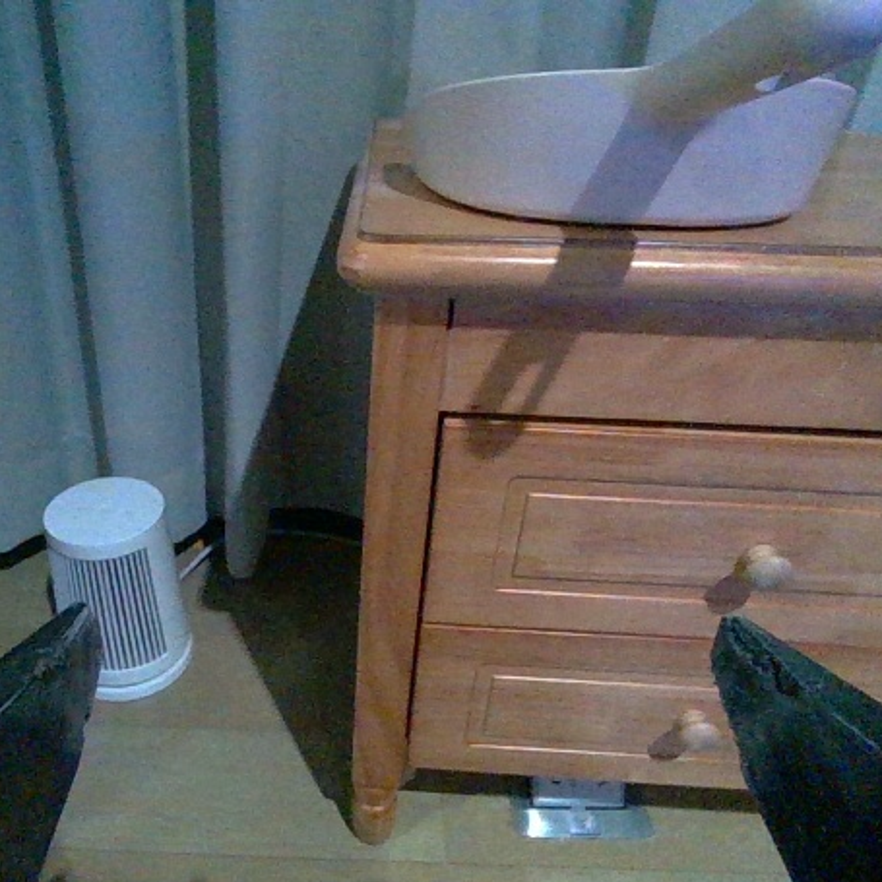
To point the jaws dead-on at the beige dustpan seen at column 629, row 142, how much should they move horizontally and vertically in the end effector's frame? I need it in cm. Positive means right and down. 12, -3
How far forward of the tool tip is the beige dustpan seen at column 629, row 142, along the tool axis? I need it in cm. 30
